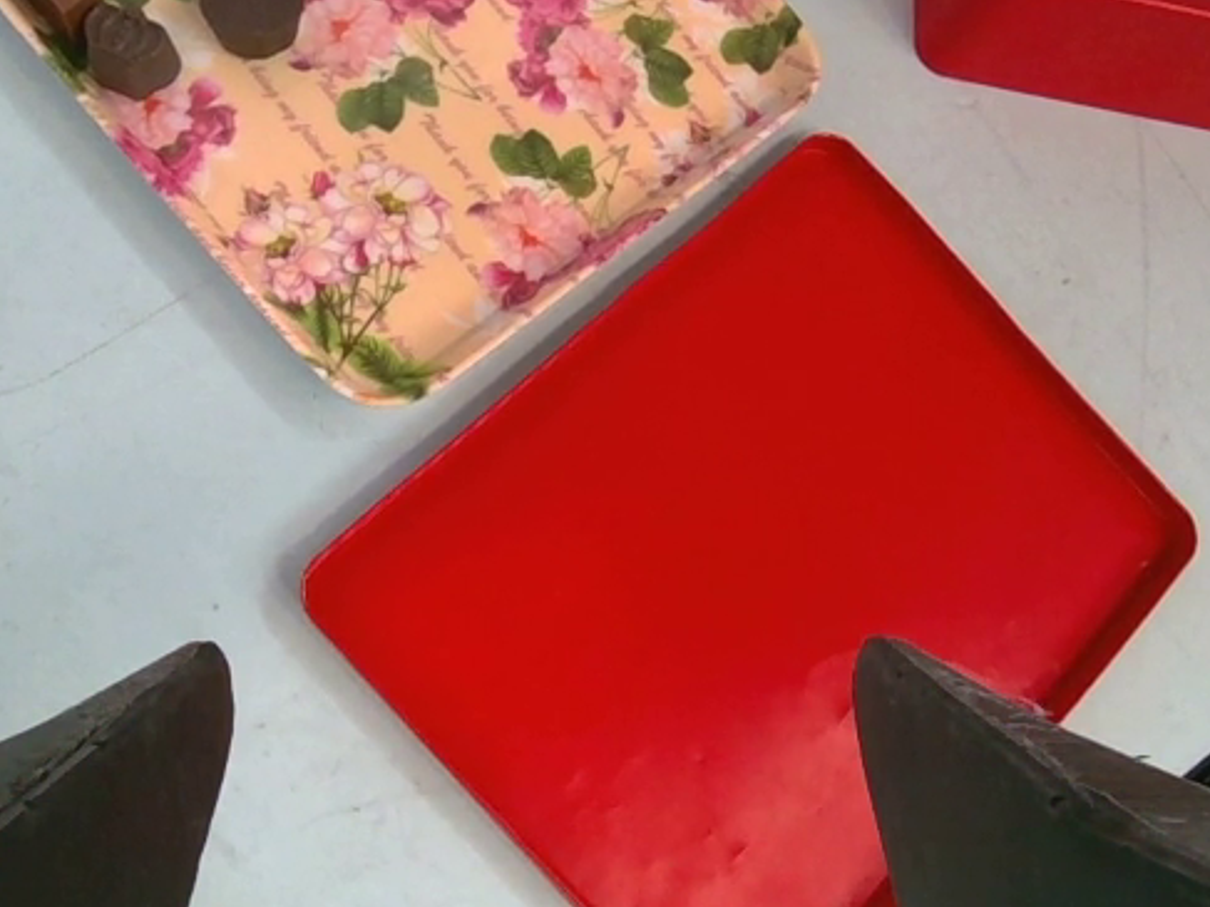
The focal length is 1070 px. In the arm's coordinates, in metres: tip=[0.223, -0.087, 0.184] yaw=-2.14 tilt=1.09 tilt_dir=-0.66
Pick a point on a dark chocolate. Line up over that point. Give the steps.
Dark chocolate: at (135, 63)
Where the gripper would land: (442, 708)
Offset right in the picture: about -0.100 m
Offset up in the picture: about 0.193 m
Picture right, in the arm's axes = (cos(yaw), sin(yaw)) = (cos(-2.14), sin(-2.14)) = (-0.539, -0.842)
Picture up, in the arm's axes = (-sin(yaw), cos(yaw)) = (0.842, -0.539)
Move = offset right * picture right + offset up * picture up = -0.100 * (-0.539, -0.842) + 0.193 * (0.842, -0.539) = (0.216, -0.020) m
New position = tip + move = (0.223, -0.087) + (0.216, -0.020) = (0.439, -0.107) m
Length of the move = sqrt(0.216^2 + (-0.020)^2) = 0.217 m
Lined up before moving (within 0.02 m)? 0.217 >= 0.02, so no
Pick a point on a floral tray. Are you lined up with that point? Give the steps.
Floral tray: at (530, 80)
Where the gripper would land: (442, 708)
Offset right in the picture: about 0.024 m
Offset up in the picture: about 0.210 m
Picture right, in the arm's axes = (cos(yaw), sin(yaw)) = (cos(-2.14), sin(-2.14)) = (-0.539, -0.842)
Picture up, in the arm's axes = (-sin(yaw), cos(yaw)) = (0.842, -0.539)
Move = offset right * picture right + offset up * picture up = 0.024 * (-0.539, -0.842) + 0.210 * (0.842, -0.539) = (0.164, -0.133) m
New position = tip + move = (0.223, -0.087) + (0.164, -0.133) = (0.387, -0.220) m
Length of the move = sqrt(0.164^2 + (-0.133)^2) = 0.211 m
Lined up (within 0.02 m)? 0.211 >= 0.02, so no
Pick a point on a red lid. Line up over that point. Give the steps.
Red lid: at (801, 468)
Where the gripper would land: (442, 708)
Offset right in the picture: about 0.118 m
Offset up in the picture: about 0.080 m
Picture right, in the arm's axes = (cos(yaw), sin(yaw)) = (cos(-2.14), sin(-2.14)) = (-0.539, -0.842)
Picture up, in the arm's axes = (-sin(yaw), cos(yaw)) = (0.842, -0.539)
Move = offset right * picture right + offset up * picture up = 0.118 * (-0.539, -0.842) + 0.080 * (0.842, -0.539) = (0.004, -0.142) m
New position = tip + move = (0.223, -0.087) + (0.004, -0.142) = (0.227, -0.229) m
Length of the move = sqrt(0.004^2 + (-0.142)^2) = 0.142 m
Lined up before moving (within 0.02 m)? 0.142 >= 0.02, so no
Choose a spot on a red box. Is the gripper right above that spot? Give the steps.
Red box: at (1087, 31)
Where the gripper would land: (442, 708)
Offset right in the picture: about 0.215 m
Offset up in the picture: about 0.232 m
Picture right, in the arm's axes = (cos(yaw), sin(yaw)) = (cos(-2.14), sin(-2.14)) = (-0.539, -0.842)
Picture up, in the arm's axes = (-sin(yaw), cos(yaw)) = (0.842, -0.539)
Move = offset right * picture right + offset up * picture up = 0.215 * (-0.539, -0.842) + 0.232 * (0.842, -0.539) = (0.079, -0.306) m
New position = tip + move = (0.223, -0.087) + (0.079, -0.306) = (0.302, -0.393) m
Length of the move = sqrt(0.079^2 + (-0.306)^2) = 0.316 m
Lined up (within 0.02 m)? 0.316 >= 0.02, so no
